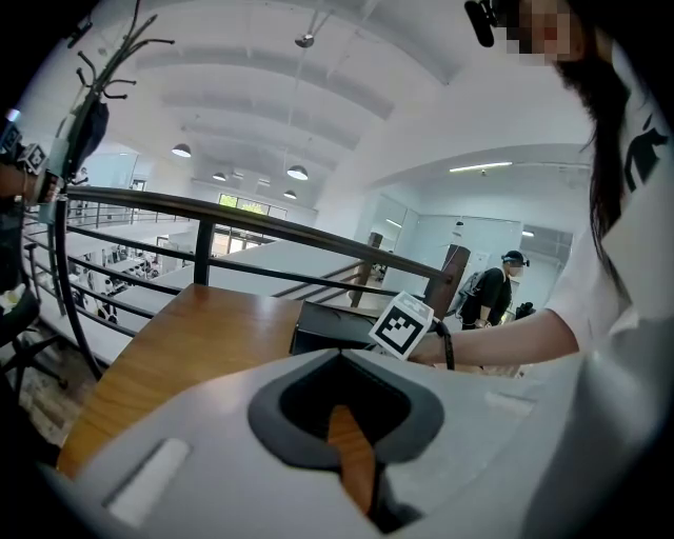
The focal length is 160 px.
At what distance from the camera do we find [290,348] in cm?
34.4

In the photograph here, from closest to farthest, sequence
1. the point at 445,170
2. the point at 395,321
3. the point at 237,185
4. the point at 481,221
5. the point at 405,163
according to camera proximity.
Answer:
the point at 395,321
the point at 445,170
the point at 405,163
the point at 481,221
the point at 237,185

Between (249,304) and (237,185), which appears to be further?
(237,185)

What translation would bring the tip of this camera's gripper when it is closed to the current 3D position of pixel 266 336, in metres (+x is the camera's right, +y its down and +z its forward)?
(-0.191, 0.113, 0.255)

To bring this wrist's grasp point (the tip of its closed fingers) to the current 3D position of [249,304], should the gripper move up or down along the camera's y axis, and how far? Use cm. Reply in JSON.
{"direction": "down", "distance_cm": 5.8}

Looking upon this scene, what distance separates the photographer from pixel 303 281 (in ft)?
2.544

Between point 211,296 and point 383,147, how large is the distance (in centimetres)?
316.1

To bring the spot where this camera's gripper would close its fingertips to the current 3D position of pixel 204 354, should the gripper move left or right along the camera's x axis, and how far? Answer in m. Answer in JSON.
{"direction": "left", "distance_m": 0.274}

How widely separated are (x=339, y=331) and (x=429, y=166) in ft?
7.082

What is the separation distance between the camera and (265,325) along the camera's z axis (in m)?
0.405

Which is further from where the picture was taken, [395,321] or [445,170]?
[445,170]

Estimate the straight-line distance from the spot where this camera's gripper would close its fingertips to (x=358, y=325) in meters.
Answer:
0.333

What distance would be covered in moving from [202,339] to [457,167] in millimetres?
2371

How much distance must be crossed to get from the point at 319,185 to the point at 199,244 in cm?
587.4

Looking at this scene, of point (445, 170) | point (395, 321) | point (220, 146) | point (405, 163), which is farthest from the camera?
point (220, 146)

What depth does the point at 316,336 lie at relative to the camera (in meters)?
0.331

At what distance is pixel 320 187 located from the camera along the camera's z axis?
18.157 feet

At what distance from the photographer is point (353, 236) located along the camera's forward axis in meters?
3.270

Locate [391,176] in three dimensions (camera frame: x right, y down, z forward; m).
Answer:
(0.790, -1.445, 2.151)

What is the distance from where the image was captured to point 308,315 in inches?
15.50

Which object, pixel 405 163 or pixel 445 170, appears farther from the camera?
pixel 405 163

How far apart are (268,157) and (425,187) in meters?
4.770

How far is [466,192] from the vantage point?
8.403 ft

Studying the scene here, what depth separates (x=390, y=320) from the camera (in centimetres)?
21.2

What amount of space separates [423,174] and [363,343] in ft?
7.607

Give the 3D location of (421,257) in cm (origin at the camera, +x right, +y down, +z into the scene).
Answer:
(198.7, -32.5, 357.3)

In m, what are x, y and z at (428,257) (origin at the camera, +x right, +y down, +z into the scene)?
(2.063, -0.313, 3.408)
